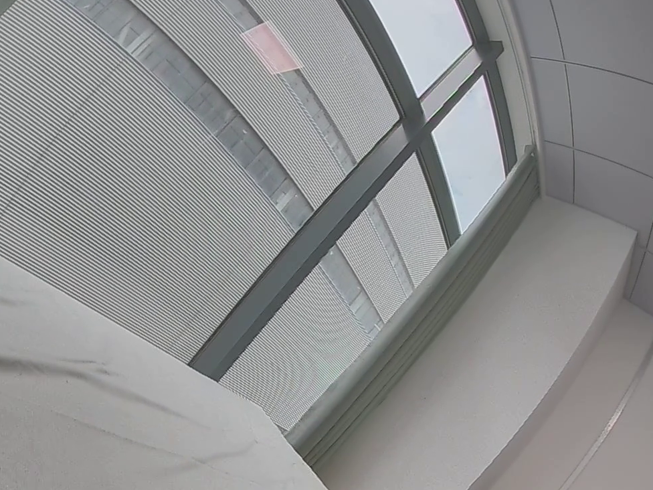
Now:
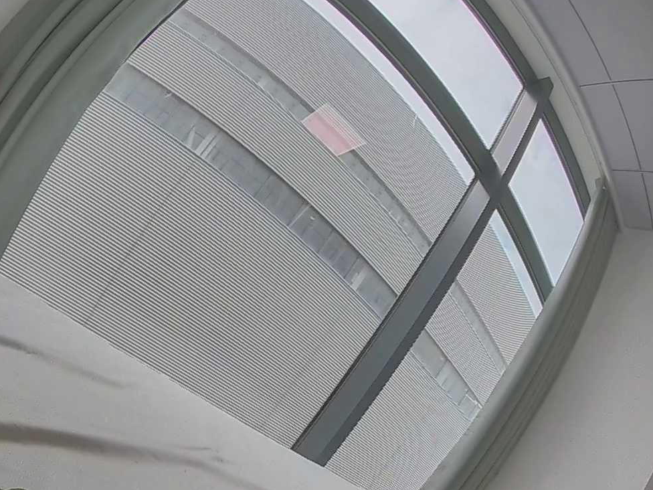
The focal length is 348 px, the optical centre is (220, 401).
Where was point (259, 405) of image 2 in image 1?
[162, 316]
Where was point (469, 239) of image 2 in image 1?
[385, 172]
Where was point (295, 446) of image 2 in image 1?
[192, 361]
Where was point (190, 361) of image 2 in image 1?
[93, 271]
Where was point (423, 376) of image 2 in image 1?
[330, 291]
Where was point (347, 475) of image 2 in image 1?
[241, 389]
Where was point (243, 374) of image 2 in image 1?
[146, 285]
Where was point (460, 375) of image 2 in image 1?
[361, 300]
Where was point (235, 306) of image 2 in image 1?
[141, 218]
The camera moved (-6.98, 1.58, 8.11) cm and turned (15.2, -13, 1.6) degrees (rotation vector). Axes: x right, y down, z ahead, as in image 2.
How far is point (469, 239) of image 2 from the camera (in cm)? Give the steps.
Same point in image 1: (385, 172)
Lens distortion: too large to triangulate
Depth by eye ≈ 121.6 cm
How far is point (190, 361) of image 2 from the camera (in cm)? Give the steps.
Same point in image 1: (93, 271)
Lens distortion: too large to triangulate
Depth by eye ≈ 119.8 cm
